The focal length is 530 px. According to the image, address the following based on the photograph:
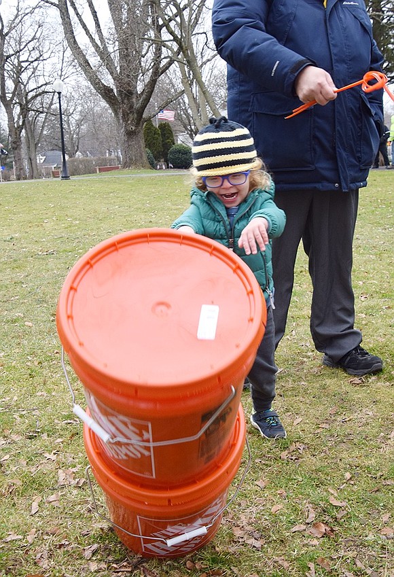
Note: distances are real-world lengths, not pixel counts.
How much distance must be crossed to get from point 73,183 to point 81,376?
48.2ft

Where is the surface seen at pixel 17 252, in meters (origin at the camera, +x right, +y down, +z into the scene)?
(-2.23, -0.45, 6.62)

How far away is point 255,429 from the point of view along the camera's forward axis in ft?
8.43

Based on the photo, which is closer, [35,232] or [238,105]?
[238,105]

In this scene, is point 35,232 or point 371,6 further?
point 371,6

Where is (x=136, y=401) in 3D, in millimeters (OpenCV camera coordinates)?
(-142, 264, 1249)

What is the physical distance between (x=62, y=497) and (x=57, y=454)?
1.01 ft

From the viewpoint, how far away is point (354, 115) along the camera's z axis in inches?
102

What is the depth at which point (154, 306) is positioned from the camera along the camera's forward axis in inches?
55.7

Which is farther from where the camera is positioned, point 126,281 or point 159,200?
point 159,200

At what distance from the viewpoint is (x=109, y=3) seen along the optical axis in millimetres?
18688

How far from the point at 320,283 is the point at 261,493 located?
49.1 inches

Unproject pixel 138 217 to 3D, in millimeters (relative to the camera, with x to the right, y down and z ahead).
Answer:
(-951, -1154, 8633)

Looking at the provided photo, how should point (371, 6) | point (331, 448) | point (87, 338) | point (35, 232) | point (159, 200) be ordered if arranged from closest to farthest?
point (87, 338) → point (331, 448) → point (35, 232) → point (159, 200) → point (371, 6)

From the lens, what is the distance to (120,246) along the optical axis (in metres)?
1.54

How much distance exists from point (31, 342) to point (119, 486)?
235 centimetres

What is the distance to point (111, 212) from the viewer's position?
30.2ft

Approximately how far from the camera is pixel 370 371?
3004 millimetres

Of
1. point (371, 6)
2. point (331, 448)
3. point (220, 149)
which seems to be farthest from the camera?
point (371, 6)

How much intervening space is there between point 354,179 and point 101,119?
54.8 meters

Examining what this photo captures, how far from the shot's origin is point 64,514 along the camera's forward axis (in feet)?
6.73

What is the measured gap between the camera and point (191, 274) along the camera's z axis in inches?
59.7

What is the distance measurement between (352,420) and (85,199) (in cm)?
938
